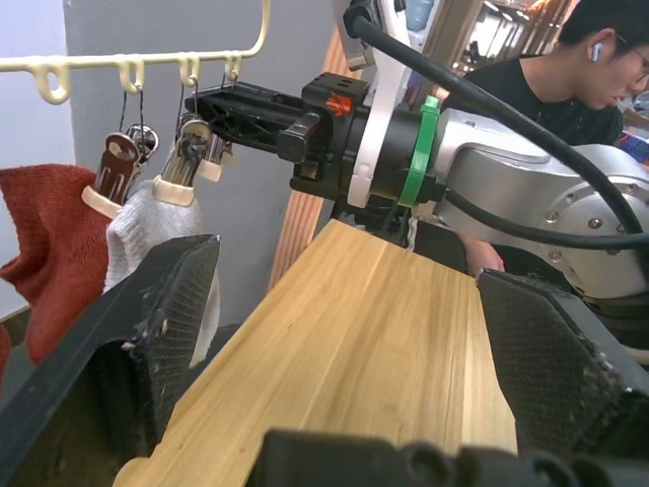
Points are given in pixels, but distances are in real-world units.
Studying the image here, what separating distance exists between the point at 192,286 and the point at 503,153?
0.160 metres

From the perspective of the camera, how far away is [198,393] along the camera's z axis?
14.01 inches

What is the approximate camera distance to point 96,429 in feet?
0.198

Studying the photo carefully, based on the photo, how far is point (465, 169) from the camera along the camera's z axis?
19.4 cm

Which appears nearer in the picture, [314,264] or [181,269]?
[181,269]

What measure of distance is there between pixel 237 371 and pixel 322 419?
9.3cm

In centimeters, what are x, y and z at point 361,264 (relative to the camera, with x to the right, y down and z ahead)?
(5.7, 3.3, 63.0)

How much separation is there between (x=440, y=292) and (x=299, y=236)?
245 millimetres

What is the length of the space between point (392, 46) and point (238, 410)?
0.322 meters

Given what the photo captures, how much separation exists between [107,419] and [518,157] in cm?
18.6

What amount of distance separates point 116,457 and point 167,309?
0.026 m

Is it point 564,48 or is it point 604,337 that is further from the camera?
point 564,48

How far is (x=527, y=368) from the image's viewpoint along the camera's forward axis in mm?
83

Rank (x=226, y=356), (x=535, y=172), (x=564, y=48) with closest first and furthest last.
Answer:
1. (x=535, y=172)
2. (x=226, y=356)
3. (x=564, y=48)

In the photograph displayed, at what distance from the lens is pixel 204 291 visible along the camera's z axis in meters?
0.094

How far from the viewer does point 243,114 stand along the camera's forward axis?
19.4 cm

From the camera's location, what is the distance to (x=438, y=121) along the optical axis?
0.199m

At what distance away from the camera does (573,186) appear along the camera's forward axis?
181 mm

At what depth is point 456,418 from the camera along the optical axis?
432 millimetres

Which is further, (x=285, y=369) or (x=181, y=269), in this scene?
(x=285, y=369)

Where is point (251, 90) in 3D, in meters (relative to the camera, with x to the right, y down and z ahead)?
(-0.038, -0.079, 0.207)

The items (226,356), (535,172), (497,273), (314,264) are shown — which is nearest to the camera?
(497,273)

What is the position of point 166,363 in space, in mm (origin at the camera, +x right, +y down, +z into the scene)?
(-27, 21, 69)
